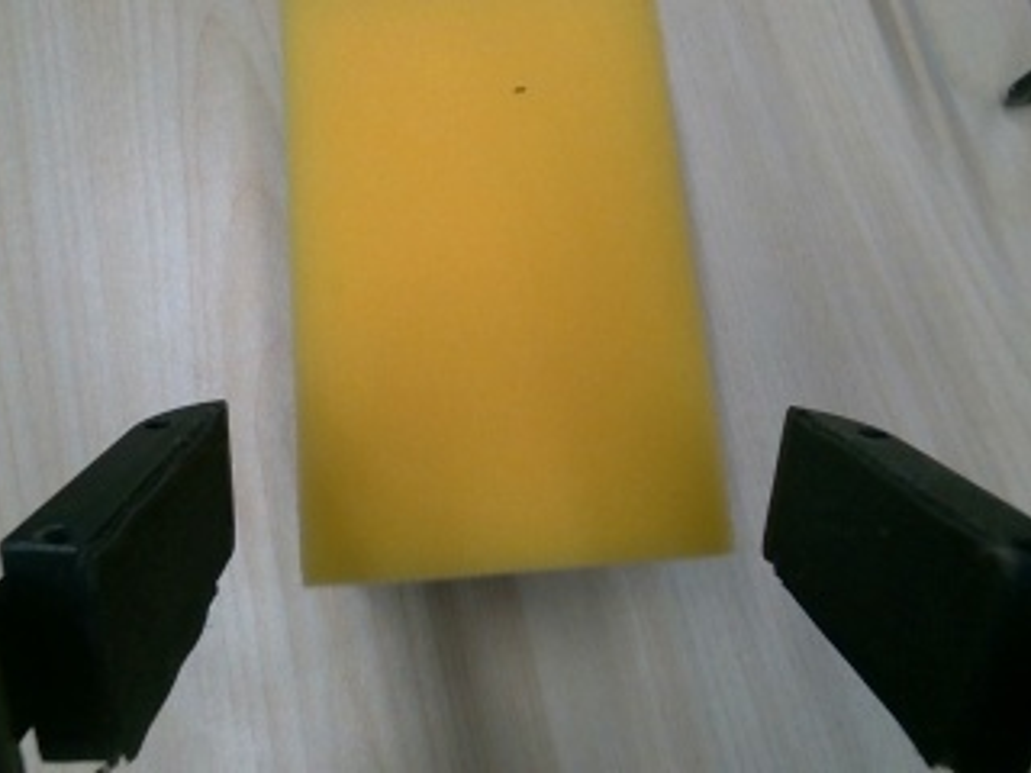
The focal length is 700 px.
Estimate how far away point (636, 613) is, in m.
0.143
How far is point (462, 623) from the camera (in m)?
0.144
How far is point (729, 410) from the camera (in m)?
0.149
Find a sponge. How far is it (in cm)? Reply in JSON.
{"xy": [497, 275], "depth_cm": 11.9}
